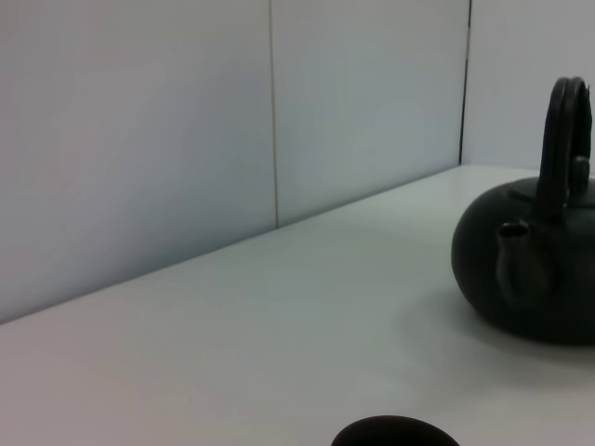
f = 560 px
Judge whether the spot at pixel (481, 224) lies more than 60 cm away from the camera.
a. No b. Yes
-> a. No
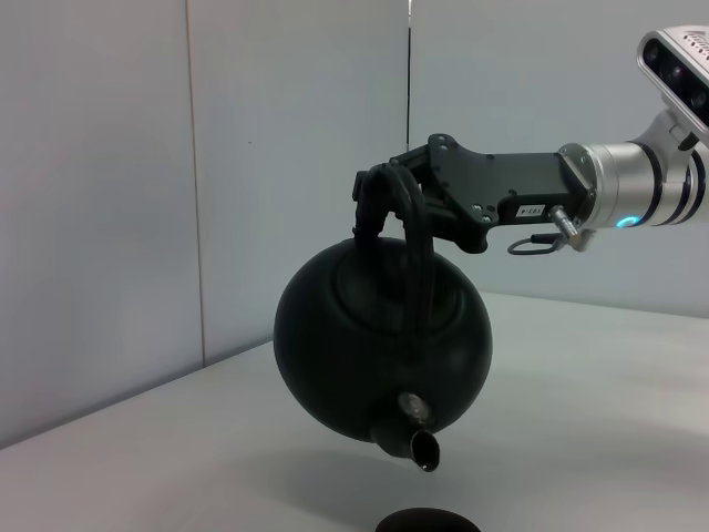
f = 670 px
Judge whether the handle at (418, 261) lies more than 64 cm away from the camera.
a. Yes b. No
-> b. No
